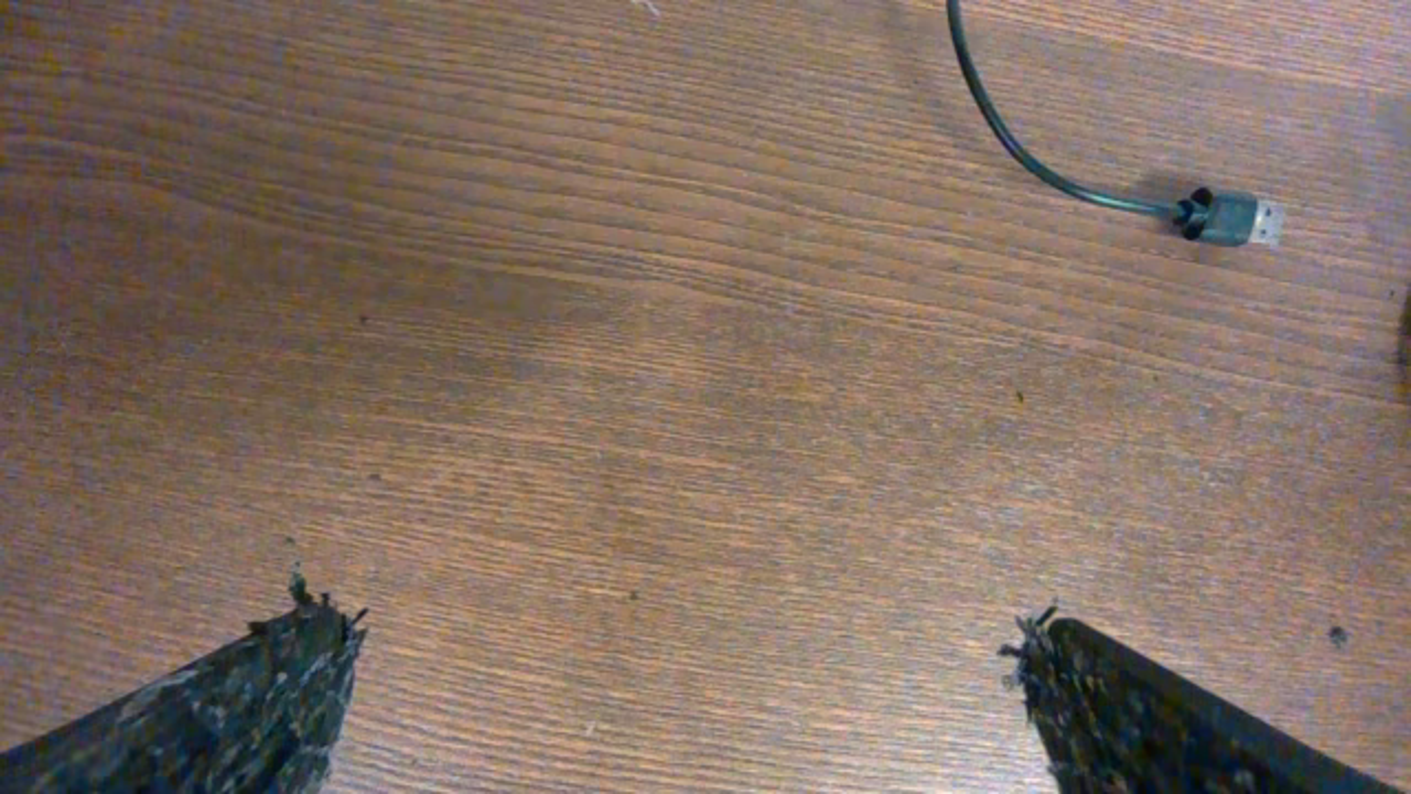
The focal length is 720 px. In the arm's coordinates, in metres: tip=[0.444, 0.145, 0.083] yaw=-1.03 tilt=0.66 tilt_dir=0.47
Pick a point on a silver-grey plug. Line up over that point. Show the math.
Silver-grey plug: at (1240, 217)
Going straight down, the gripper lands at: (683, 600)
Offset right in the picture: about 0.161 m
Offset up in the picture: about 0.109 m
Picture right, in the arm's axes = (cos(yaw), sin(yaw)) = (cos(-1.03), sin(-1.03)) = (0.515, -0.857)
Picture up, in the arm's axes = (-sin(yaw), cos(yaw)) = (0.857, 0.515)
Move = offset right * picture right + offset up * picture up = 0.161 * (0.515, -0.857) + 0.109 * (0.857, 0.515) = (0.176, -0.082) m
Target = tip + move = (0.444, 0.145) + (0.176, -0.082) = (0.620, 0.063) m
Length of the move = sqrt(0.176^2 + (-0.082)^2) = 0.194 m
Lined up before the move (within 0.02 m)? 0.194 >= 0.02, so no
